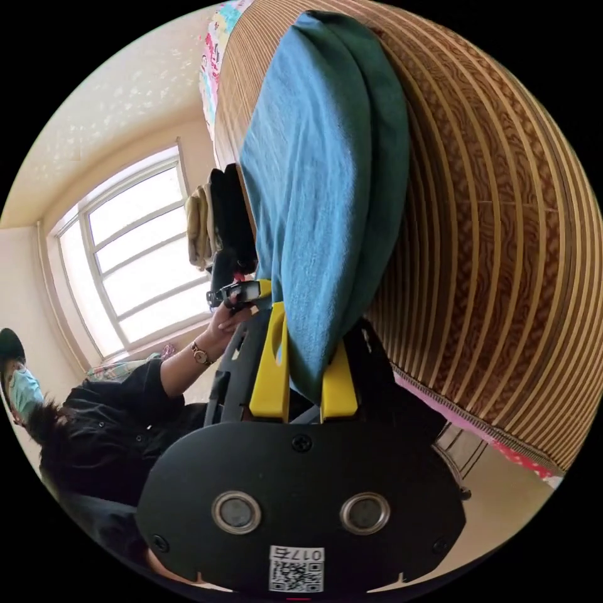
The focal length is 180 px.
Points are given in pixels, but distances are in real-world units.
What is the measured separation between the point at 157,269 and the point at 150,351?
84.6cm

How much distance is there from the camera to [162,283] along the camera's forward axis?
1.445m

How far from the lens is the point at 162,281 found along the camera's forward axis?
4.726 feet

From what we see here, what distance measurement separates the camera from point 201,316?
5.339 ft

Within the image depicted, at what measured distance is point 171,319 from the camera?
62.57 inches

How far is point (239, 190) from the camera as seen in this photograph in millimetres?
469

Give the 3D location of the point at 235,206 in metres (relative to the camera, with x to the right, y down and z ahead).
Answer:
(-0.215, -0.332, 0.488)

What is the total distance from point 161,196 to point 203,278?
97.9 cm

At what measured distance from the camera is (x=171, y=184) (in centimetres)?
117.3

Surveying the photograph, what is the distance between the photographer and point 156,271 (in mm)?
1384

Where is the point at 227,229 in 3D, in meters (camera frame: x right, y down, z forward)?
(-0.244, -0.260, 0.511)

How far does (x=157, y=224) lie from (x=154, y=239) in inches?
5.69

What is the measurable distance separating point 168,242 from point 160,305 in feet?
2.159

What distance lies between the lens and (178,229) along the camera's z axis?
135.5 cm

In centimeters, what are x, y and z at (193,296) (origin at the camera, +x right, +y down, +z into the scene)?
(-112.3, -13.0, 161.5)

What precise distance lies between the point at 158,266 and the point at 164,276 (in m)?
0.123

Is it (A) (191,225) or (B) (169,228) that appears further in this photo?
(B) (169,228)

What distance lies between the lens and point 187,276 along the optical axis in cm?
152.9

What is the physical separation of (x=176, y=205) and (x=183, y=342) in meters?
1.364
